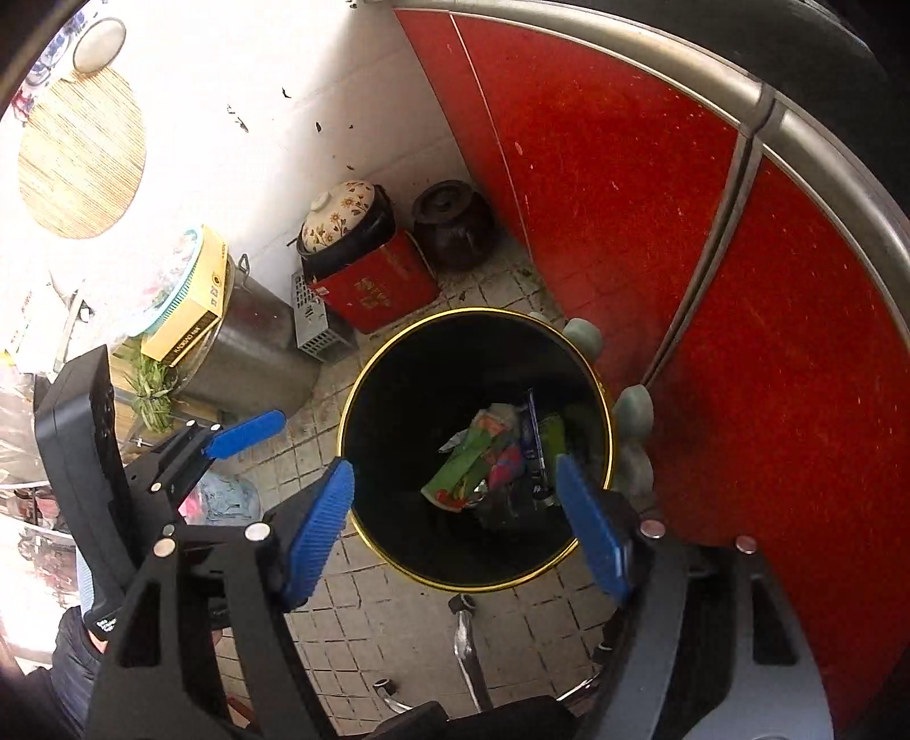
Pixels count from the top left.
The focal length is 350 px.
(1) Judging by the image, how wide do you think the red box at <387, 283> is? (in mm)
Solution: 258 mm
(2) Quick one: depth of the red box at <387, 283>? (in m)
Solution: 0.820 m
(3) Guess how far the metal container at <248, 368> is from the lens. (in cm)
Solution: 74.9 cm
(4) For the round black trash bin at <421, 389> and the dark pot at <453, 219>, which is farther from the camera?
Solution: the dark pot
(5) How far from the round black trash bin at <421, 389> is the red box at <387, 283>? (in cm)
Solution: 50.2 cm
